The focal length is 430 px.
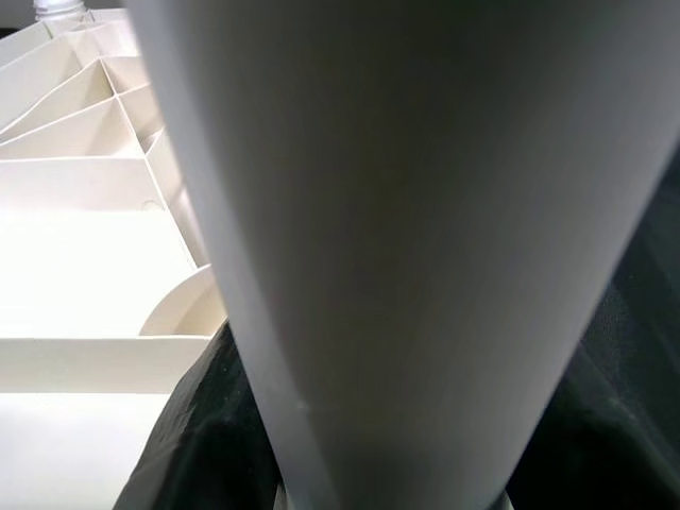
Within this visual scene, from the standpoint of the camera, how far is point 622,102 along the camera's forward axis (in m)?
0.040

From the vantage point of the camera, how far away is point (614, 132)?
4.1 centimetres

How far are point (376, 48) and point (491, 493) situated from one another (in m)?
0.059

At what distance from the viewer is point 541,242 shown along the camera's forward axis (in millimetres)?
46

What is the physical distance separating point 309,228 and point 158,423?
0.037 m

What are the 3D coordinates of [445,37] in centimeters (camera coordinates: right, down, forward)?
(0.9, -1.7, 3.5)

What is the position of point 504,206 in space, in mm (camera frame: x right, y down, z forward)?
(17, -4, 43)

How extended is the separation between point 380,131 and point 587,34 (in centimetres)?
1.8

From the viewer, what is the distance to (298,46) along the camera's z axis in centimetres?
3.8

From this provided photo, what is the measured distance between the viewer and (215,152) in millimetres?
47

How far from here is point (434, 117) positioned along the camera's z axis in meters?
0.039

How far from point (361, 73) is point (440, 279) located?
2.4cm

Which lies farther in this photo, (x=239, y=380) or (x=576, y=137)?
(x=239, y=380)

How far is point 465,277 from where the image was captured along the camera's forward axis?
0.049m

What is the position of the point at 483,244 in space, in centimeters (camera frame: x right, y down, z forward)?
(1.6, 0.0, 4.6)

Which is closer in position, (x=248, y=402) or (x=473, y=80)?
(x=473, y=80)

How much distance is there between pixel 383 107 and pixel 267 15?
13mm

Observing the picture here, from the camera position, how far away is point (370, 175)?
0.043m

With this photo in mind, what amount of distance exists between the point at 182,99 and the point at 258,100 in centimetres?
1.0

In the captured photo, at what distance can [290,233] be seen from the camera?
0.049 metres

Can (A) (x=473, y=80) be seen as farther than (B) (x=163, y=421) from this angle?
No
